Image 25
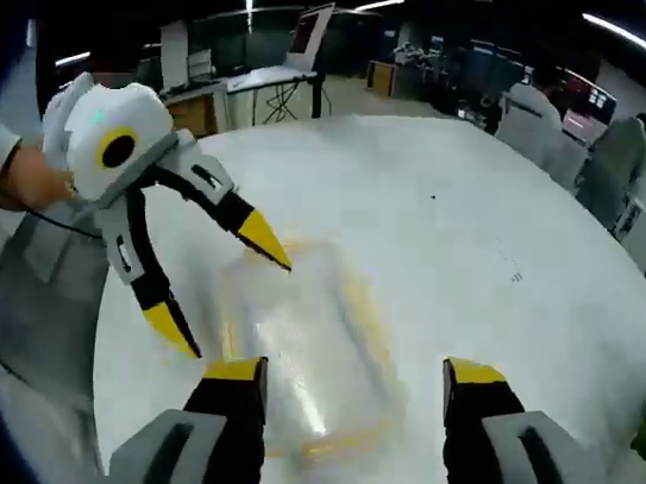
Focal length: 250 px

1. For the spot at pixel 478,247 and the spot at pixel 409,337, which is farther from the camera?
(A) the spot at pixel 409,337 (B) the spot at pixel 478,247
B
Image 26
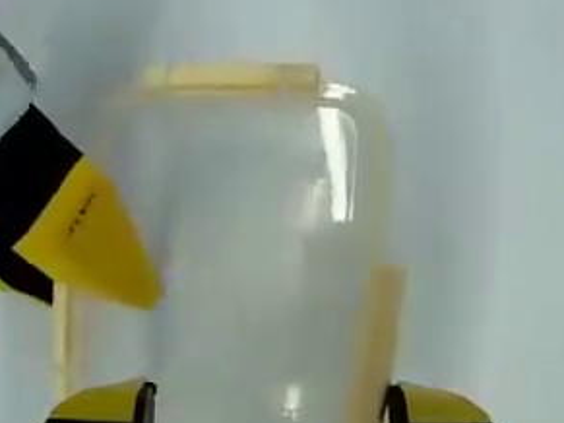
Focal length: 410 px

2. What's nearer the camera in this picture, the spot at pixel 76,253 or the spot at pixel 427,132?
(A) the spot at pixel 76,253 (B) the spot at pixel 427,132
A
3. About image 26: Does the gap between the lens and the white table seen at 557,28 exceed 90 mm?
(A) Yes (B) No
A
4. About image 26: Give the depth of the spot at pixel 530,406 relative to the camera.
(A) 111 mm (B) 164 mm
B
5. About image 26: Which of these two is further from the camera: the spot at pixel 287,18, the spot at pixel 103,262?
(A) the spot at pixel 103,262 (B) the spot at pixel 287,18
B
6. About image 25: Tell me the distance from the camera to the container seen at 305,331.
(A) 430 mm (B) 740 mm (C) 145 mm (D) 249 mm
D
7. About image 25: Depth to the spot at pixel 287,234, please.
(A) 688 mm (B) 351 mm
B
